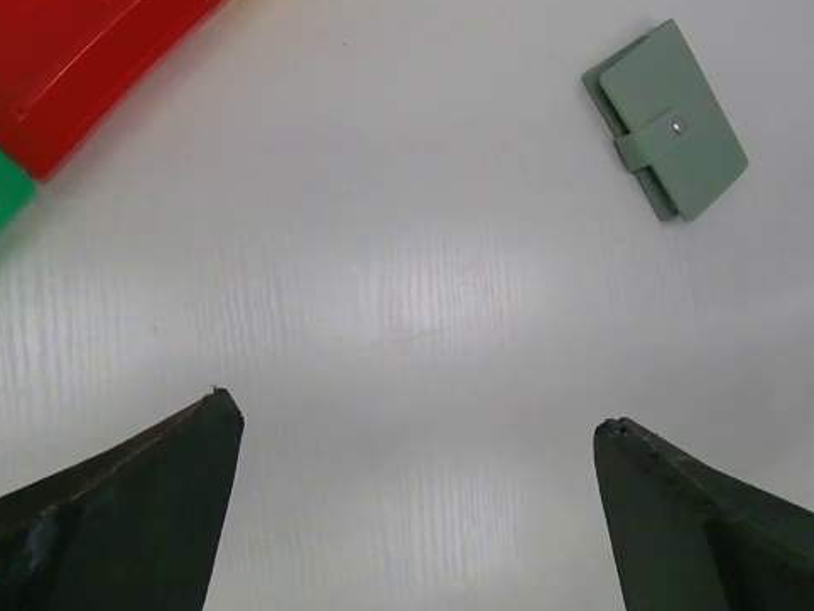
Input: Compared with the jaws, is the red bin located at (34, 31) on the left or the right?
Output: left
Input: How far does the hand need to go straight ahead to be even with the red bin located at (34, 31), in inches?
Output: 8
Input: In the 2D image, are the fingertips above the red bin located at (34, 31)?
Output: no
